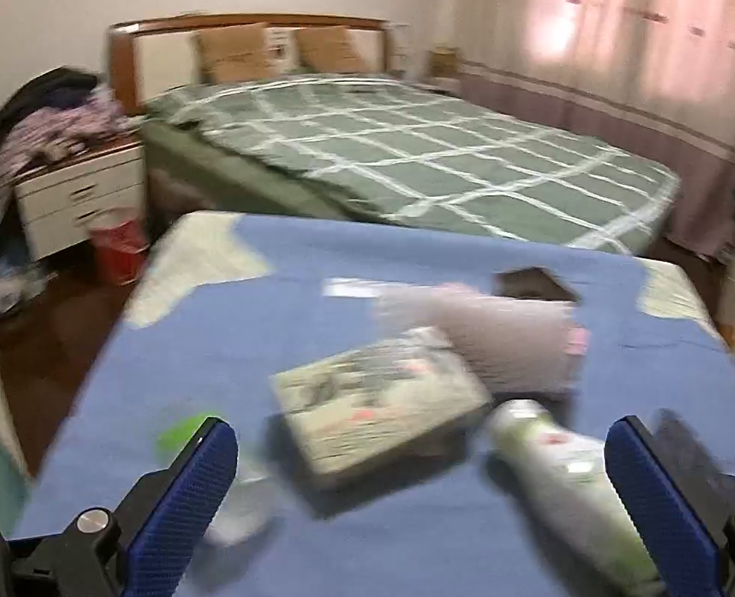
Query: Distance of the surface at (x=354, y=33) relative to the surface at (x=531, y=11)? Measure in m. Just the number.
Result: 1.34
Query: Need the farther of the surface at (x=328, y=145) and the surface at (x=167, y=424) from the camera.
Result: surface at (x=328, y=145)
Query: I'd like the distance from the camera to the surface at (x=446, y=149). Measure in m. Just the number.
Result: 1.67
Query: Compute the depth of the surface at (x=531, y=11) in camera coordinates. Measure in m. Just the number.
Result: 2.77
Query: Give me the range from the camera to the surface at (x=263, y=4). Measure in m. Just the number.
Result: 2.26
